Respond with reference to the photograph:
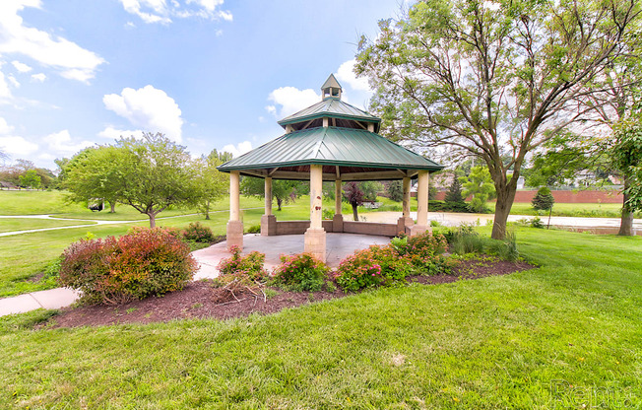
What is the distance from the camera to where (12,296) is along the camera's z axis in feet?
18.6

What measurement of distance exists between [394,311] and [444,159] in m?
11.7

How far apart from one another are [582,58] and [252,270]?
13.0 m

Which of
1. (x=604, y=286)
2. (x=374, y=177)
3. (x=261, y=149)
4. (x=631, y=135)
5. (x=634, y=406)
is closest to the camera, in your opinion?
(x=634, y=406)

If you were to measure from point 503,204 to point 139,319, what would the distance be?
45.2 feet

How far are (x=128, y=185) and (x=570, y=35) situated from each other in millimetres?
20455

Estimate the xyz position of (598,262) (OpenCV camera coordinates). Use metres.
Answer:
(9.22, 1.92, 8.39)

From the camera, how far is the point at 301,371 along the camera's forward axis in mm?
3010

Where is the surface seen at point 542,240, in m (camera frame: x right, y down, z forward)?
(11.38, 1.85, 12.98)

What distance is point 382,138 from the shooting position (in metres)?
10.1

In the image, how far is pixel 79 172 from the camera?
46.0 feet

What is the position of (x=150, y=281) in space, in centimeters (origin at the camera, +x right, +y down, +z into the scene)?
(-342, 153, 505)

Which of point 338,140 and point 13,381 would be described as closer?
point 13,381

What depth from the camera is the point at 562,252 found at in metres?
9.86

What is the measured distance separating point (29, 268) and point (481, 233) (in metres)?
20.8

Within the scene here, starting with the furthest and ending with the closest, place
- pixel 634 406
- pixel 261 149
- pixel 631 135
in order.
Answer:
pixel 261 149 > pixel 631 135 > pixel 634 406

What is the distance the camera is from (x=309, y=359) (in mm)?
3219

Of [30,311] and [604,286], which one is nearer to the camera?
[30,311]

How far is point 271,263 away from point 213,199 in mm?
11907

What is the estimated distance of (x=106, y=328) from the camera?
4.05 metres

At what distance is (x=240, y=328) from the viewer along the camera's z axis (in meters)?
3.95

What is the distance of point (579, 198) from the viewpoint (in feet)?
145

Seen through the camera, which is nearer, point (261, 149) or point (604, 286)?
point (604, 286)
